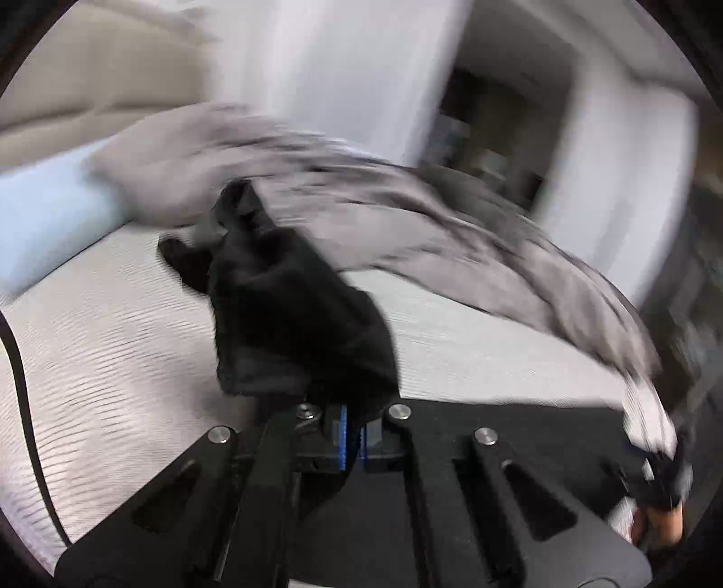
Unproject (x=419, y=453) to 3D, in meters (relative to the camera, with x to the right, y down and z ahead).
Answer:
(0.017, 0.043, 0.063)

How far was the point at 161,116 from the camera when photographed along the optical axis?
22.72 inches

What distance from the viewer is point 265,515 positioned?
42 millimetres

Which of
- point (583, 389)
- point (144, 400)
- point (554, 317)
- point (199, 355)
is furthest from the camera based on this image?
point (554, 317)

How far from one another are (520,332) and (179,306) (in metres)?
0.751

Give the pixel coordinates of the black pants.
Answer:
(288, 307)

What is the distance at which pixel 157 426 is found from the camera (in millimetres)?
209

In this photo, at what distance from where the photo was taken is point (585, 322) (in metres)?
0.589

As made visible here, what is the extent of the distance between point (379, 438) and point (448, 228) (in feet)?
2.265

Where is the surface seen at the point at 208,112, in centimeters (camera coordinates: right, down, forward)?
(-45.3, -54.9, 65.8)

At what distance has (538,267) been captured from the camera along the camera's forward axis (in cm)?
66.6

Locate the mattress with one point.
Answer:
(112, 325)

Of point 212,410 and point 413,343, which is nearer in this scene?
point 212,410

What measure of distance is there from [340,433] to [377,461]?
15 millimetres

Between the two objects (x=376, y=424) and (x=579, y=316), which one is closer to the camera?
(x=376, y=424)

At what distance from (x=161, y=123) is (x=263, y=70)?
1063 millimetres

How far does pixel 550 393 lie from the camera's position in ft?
1.393

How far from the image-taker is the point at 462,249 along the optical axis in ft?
2.225

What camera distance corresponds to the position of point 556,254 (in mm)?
694
